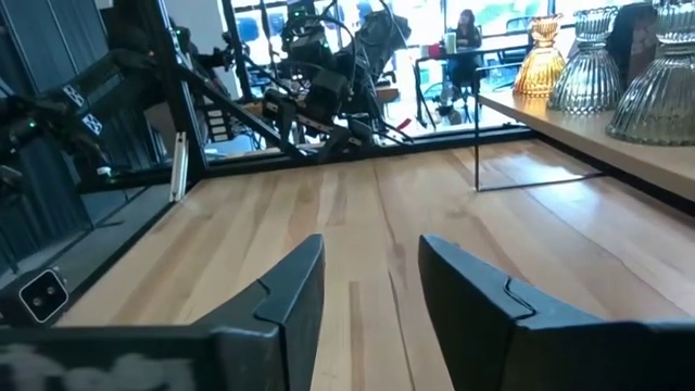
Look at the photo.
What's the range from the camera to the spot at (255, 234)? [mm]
The spot at (255, 234) sits about 505 millimetres away.

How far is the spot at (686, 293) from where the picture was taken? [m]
It's about 0.301 metres away.

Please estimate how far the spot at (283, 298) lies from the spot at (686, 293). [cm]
Looks like 39.0 centimetres.

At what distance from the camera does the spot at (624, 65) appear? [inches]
Depth: 14.7 inches.

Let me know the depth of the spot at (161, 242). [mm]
Depth: 511 millimetres.

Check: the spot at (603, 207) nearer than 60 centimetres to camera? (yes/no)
Yes.

